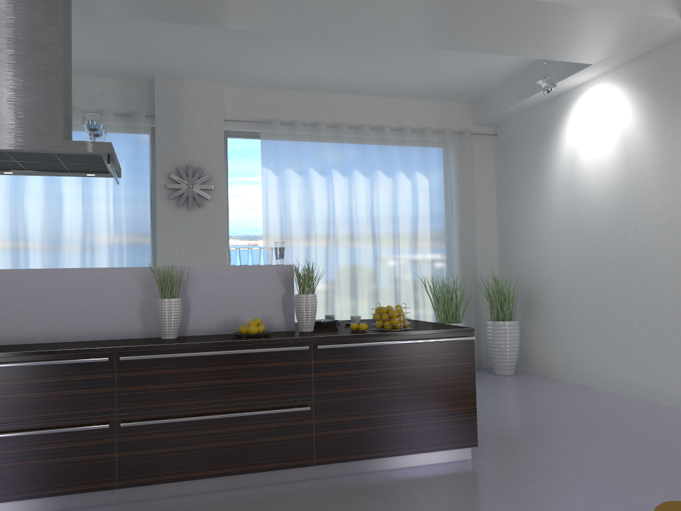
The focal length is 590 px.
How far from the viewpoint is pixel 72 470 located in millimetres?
3115

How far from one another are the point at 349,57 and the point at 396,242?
2360 millimetres

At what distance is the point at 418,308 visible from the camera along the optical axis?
7.45 m

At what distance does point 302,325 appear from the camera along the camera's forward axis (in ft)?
12.6

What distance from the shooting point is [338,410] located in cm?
355

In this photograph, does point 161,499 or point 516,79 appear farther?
point 516,79

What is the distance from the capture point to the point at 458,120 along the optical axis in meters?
7.81

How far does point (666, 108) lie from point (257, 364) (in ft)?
14.0

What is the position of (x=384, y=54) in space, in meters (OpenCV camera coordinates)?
(0.46, -2.07, 6.07)

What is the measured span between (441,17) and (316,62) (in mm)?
1980

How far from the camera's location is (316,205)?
7152mm

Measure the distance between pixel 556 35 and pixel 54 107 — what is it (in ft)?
12.9

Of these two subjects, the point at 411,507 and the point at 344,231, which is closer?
the point at 411,507

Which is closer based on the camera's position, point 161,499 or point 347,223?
point 161,499

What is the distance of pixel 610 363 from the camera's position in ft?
19.4

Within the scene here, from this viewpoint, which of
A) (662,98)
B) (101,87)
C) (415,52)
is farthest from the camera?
(101,87)

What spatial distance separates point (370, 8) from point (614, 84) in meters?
2.87

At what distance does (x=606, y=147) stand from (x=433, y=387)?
3585mm

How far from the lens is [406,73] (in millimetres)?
6656

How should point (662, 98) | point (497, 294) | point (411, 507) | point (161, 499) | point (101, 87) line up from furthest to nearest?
point (497, 294)
point (101, 87)
point (662, 98)
point (161, 499)
point (411, 507)

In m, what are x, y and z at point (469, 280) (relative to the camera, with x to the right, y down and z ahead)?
(1.67, 0.32, 7.64)

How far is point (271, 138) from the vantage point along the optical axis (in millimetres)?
6991

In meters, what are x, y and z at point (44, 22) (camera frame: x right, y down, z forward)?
(-1.85, -1.45, 3.68)
